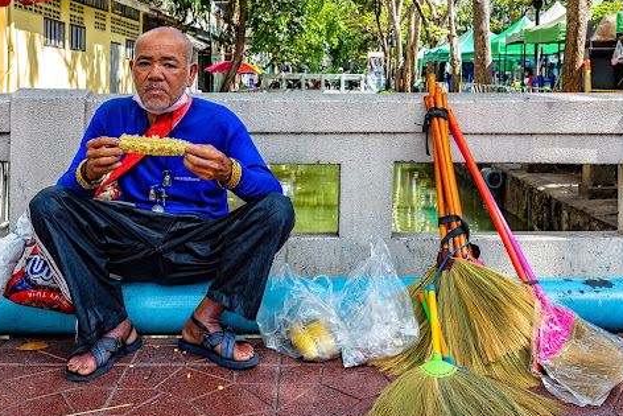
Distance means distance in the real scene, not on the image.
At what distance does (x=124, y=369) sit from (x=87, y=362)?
151 mm

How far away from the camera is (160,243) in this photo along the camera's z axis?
9.86ft

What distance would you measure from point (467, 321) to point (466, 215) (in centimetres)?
777

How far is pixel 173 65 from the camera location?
2.99 meters

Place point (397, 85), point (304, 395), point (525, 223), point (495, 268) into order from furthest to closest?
point (397, 85) → point (525, 223) → point (495, 268) → point (304, 395)

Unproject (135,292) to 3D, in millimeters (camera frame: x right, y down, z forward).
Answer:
(-766, 367, 3223)

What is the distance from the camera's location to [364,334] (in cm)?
302

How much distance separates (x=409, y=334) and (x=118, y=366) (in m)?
1.16

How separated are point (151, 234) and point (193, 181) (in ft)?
0.91

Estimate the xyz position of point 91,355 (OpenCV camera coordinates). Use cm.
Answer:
(-85, 57, 286)

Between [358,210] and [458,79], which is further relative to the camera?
[458,79]

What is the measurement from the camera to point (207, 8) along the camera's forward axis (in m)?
14.4

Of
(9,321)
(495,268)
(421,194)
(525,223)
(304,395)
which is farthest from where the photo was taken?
(421,194)

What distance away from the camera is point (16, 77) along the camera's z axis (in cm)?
1282

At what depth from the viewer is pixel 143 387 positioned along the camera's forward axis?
2.72 metres

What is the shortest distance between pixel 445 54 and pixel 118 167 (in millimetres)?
24354

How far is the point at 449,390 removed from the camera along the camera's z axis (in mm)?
2364

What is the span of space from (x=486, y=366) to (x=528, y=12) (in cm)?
2080

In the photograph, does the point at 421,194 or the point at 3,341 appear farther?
the point at 421,194

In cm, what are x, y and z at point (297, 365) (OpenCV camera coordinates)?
(-6, 63, 299)

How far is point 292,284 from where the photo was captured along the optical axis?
329cm

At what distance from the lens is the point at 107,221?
2.97 metres

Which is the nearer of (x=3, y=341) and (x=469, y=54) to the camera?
(x=3, y=341)
